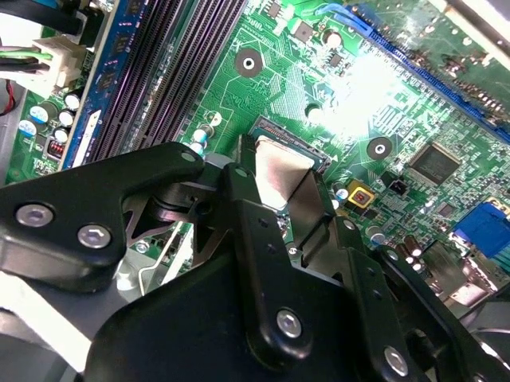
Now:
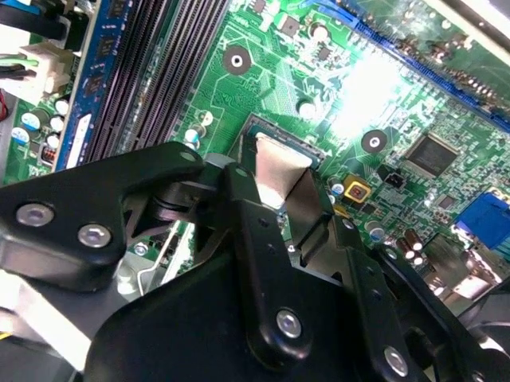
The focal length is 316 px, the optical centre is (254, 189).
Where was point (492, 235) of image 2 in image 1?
[490, 244]
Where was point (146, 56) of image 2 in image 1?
[158, 55]
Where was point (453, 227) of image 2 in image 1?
[452, 234]
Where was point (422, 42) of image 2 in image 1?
[437, 55]
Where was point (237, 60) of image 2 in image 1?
[248, 63]
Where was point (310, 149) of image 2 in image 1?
[316, 153]
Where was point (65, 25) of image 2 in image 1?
[81, 20]
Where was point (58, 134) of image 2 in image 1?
[67, 128]
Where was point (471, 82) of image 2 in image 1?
[481, 96]
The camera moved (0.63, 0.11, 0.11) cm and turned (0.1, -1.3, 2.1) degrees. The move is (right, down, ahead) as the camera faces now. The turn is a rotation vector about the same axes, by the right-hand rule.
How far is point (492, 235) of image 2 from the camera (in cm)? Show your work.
Same point in image 1: (490, 244)
Lens distortion: small
Corrected for the turn = (490, 244) rotated by (-0.1, 1.3, -2.1) degrees = (503, 237)
Parallax in x = 503 - 492 = 11 px
Pixels from centre = 503 - 254 = 249 px
Depth = (focal length × move right - pixels from centre × move ahead) / parallax = (316 × 0.63 - 249 × 0.11) / 11 = (199.08 - 27.39) / 11 = 171.69 / 11 = 15.6 cm
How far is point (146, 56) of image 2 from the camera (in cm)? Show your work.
Same point in image 1: (158, 55)
Lens distortion: small
Corrected for the turn = (158, 55) rotated by (-0.1, 1.3, -2.1) degrees = (161, 60)
Parallax in x = 161 - 146 = 15 px
Pixels from centre = 161 - 254 = -93 px
Depth = (focal length × move right - pixels from centre × move ahead) / parallax = (316 × 0.63 - (-93) × 0.11) / 15 = (199.08 - (-10.23)) / 15 = 209.31 / 15 = 14.0 cm
